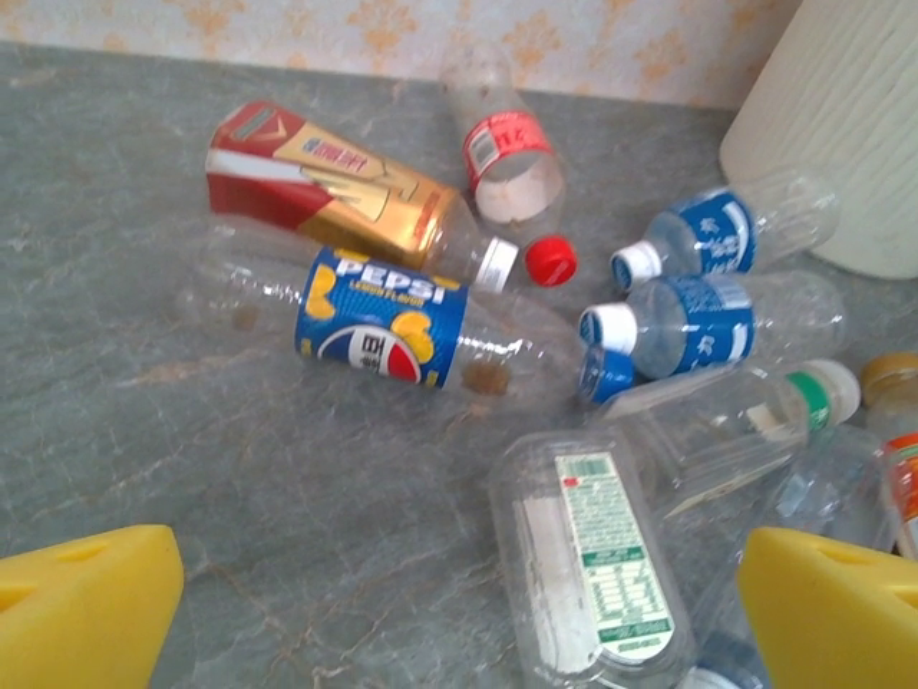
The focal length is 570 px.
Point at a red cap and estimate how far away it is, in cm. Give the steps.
Location: (550, 254)
Opposite edges: (527, 269), (576, 253)
Apparent size = √((576 - 527)² + (269 - 253)²) = 52 px
Actual size ≈ 3.1 cm
Depth = focal length · actual size / apparent size = 570 · 3.1 / 52 = 34.0 cm
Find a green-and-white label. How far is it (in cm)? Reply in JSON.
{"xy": [633, 617], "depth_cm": 20.2}
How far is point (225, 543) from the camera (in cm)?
24.4
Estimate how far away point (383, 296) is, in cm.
26.9
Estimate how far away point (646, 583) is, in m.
0.211
